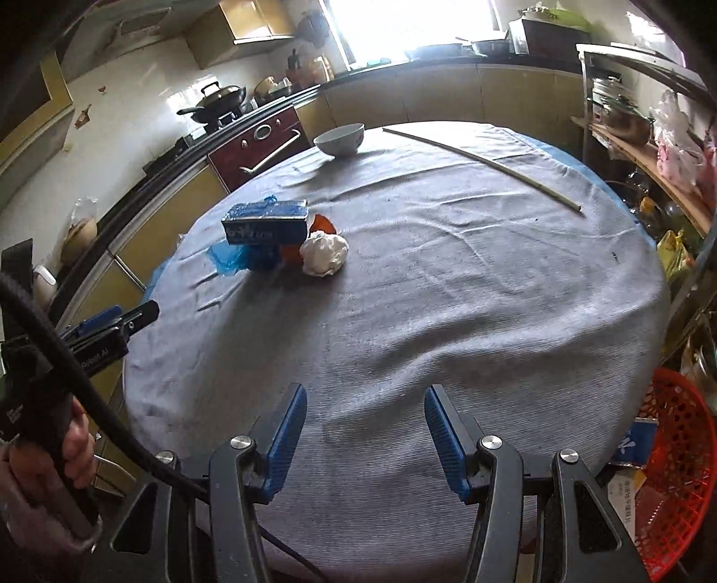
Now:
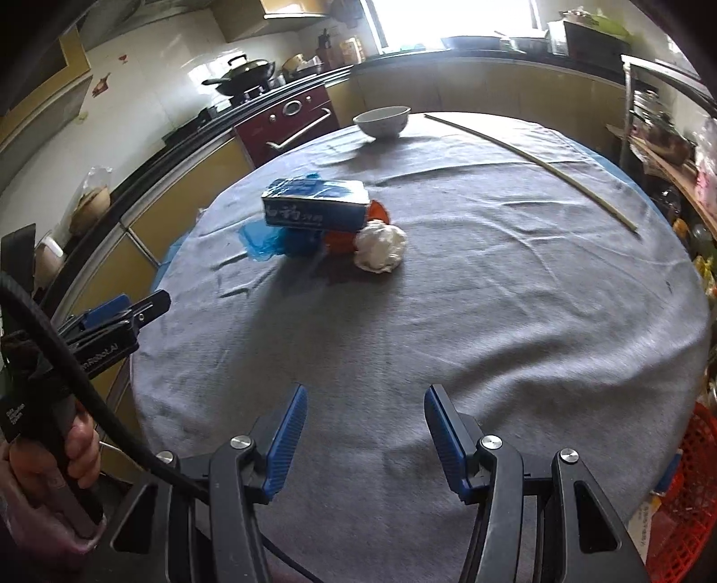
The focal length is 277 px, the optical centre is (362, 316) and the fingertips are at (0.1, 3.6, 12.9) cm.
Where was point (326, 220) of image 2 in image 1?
[275, 236]
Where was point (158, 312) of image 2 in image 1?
[147, 320]
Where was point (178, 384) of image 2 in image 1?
[163, 388]
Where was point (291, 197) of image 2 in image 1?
[244, 218]
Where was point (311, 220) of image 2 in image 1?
[263, 237]
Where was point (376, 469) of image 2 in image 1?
[317, 439]
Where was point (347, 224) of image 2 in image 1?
[293, 237]
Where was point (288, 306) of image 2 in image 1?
[251, 313]
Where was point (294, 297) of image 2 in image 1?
[256, 305]
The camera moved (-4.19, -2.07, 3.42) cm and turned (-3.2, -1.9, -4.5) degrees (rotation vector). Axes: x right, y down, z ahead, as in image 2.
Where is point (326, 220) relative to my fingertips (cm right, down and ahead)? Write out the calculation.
Match in image 1: (275, 236)
Lens distortion: too large to triangulate
Estimated depth ≈ 22.5 cm
Right of the camera ≈ -3.1 cm
Down from the camera ≈ -8.2 cm
From the fingertips = (right, down, depth) − fingertips = (-3.1, -8.2, 22.5) − (0.1, 3.6, 12.9) = (-3.2, -11.8, 9.6) cm
If I closed now, would that point be between the fingertips? no
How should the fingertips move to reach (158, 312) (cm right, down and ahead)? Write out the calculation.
Match in image 1: (147, 320)
Lens distortion: too large to triangulate
Estimated depth ≈ 17.2 cm
Right of the camera ≈ -15.9 cm
Down from the camera ≈ -0.3 cm
From the fingertips = (right, down, depth) − fingertips = (-15.9, -0.3, 17.2) − (0.1, 3.6, 12.9) = (-16.0, -3.9, 4.3) cm
If I closed now, would that point be between the fingertips? no
